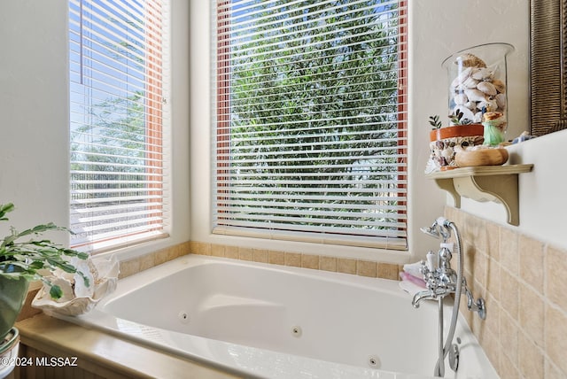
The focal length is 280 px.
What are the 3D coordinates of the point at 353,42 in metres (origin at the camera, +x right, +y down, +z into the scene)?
(0.40, -0.85, 1.60)

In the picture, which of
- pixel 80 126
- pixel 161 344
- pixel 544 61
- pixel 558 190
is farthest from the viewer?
pixel 80 126

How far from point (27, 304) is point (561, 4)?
2.29 metres

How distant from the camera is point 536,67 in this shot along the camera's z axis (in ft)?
3.72

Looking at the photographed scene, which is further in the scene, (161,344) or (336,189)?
(336,189)

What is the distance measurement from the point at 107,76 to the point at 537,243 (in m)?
1.85

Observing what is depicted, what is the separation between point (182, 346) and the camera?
34.3 inches

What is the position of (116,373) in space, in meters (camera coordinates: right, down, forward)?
(-0.49, 0.54, 0.82)

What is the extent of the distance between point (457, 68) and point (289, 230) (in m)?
1.20

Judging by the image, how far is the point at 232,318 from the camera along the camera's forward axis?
1684 mm

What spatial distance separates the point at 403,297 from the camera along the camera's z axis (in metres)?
1.30

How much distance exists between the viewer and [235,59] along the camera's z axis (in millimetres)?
1901

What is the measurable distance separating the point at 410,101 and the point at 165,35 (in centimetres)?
158

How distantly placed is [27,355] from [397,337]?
1497 mm

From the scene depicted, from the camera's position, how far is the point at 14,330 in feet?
2.56

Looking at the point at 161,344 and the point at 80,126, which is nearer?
the point at 161,344

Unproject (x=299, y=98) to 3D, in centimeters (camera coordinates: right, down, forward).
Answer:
(10, -56, 172)

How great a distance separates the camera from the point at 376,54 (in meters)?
1.55

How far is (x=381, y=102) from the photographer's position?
1549 millimetres

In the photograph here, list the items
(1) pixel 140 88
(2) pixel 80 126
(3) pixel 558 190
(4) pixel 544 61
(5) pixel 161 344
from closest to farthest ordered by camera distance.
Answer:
(3) pixel 558 190 → (5) pixel 161 344 → (4) pixel 544 61 → (2) pixel 80 126 → (1) pixel 140 88

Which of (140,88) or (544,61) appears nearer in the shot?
(544,61)

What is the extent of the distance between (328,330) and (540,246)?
1146 mm

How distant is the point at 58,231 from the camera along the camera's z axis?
121cm
